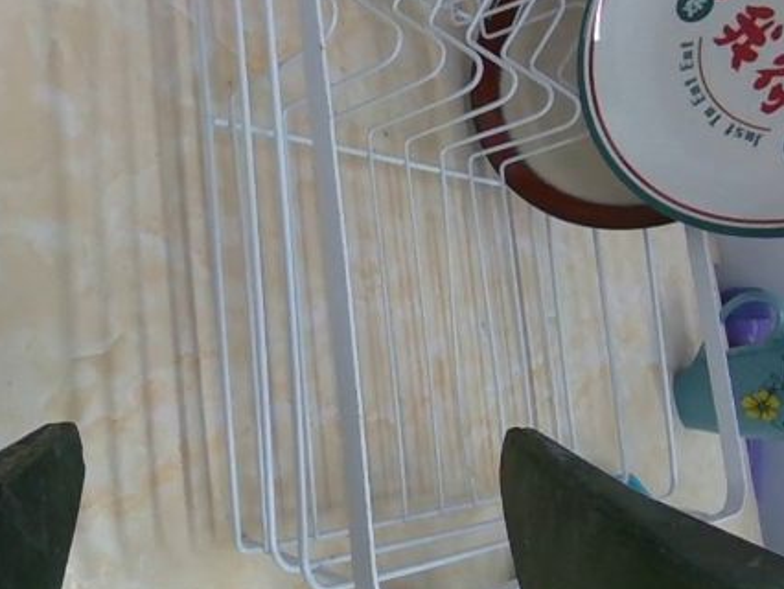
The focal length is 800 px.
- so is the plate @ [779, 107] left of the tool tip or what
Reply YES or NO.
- NO
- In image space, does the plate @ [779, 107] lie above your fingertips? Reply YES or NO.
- YES.
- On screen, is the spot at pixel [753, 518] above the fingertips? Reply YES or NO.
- NO.
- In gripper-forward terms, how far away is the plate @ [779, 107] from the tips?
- 26.5 centimeters more.
